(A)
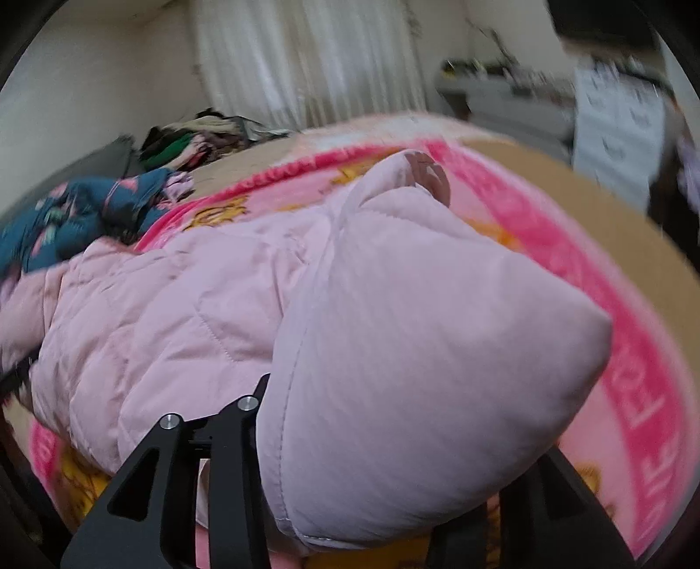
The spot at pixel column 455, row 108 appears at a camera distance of 2.22 metres.
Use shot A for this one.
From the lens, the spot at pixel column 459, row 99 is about 2.03 metres away.
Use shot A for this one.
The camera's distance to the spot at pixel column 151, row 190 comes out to 0.77 metres.
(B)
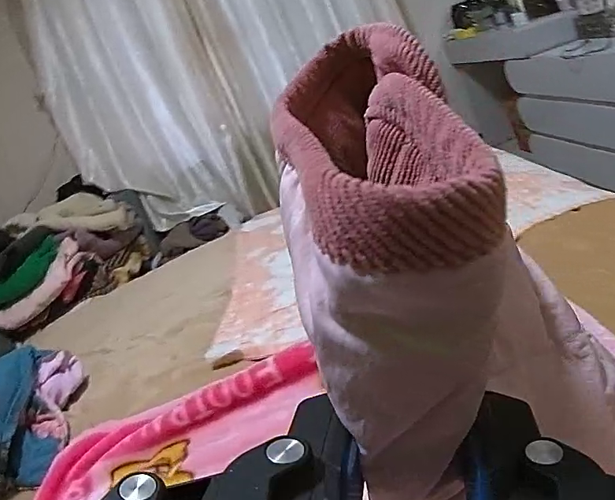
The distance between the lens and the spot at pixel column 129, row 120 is 2.65 metres.
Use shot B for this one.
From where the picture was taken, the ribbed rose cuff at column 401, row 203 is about 0.06 metres away.
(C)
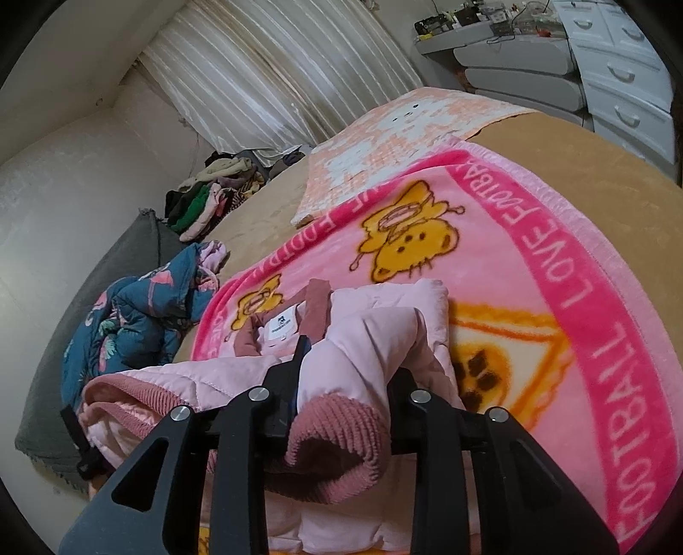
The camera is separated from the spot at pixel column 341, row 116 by 2.20 metres.
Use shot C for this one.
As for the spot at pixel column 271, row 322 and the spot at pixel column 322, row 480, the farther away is the spot at pixel column 271, row 322.
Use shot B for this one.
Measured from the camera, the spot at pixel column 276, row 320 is 0.93 metres away.
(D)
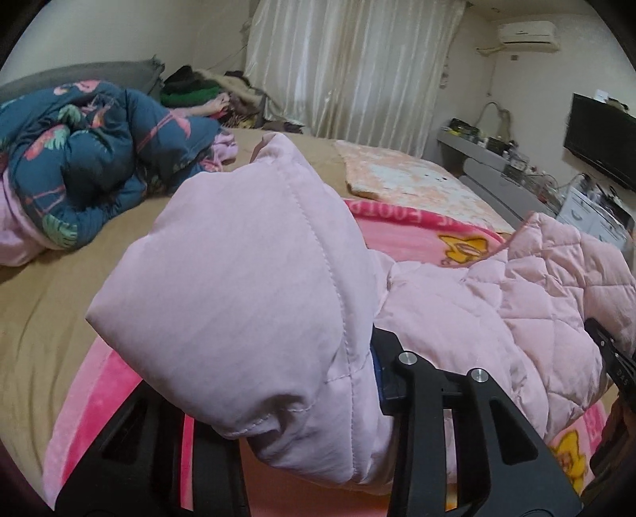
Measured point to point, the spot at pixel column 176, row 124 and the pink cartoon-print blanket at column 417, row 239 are 0.71 metres apart.
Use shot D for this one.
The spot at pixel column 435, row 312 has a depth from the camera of 0.12 metres.
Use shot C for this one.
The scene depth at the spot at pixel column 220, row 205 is 1.89 metres.
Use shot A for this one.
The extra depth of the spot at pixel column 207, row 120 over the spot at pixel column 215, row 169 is 0.61 metres.
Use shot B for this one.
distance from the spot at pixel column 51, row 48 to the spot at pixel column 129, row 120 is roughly 0.71 metres
